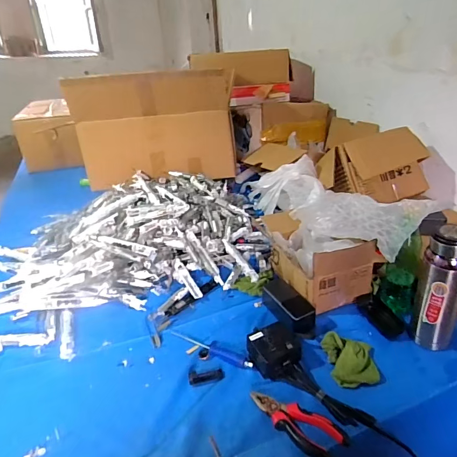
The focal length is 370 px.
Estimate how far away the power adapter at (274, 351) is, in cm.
66.9
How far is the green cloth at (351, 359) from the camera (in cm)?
66.7
